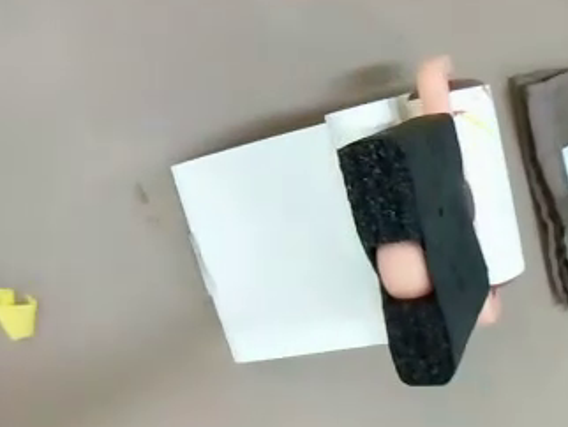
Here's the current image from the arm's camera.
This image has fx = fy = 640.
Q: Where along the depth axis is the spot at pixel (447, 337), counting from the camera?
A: ~192mm
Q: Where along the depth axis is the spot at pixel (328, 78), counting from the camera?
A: ~336mm
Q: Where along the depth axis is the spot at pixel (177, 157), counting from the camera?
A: ~308mm
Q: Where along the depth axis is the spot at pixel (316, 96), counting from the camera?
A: ~333mm
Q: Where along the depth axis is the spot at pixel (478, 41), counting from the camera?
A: ~371mm
